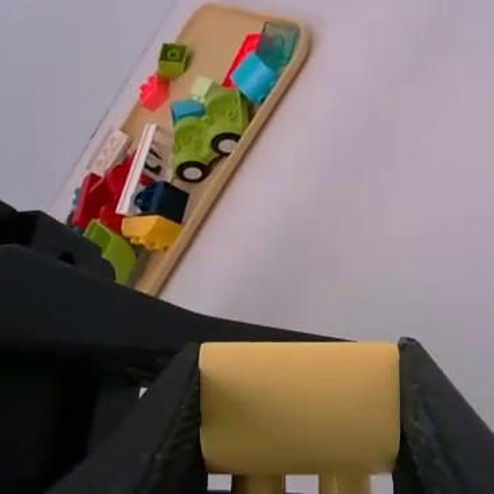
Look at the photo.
### width of the studded yellow block at (151, 231) more than 0.6 in?
Options: Yes | No
Yes

### Is the blue block at (255, 78) too wide to fit between the fingers when they open to 3 in?
Options: Yes | No
No

### From the viewpoint of the camera, is the blue block at (255, 78) to the right or left of the studded yellow block at (151, 231)?
Options: right | left
right

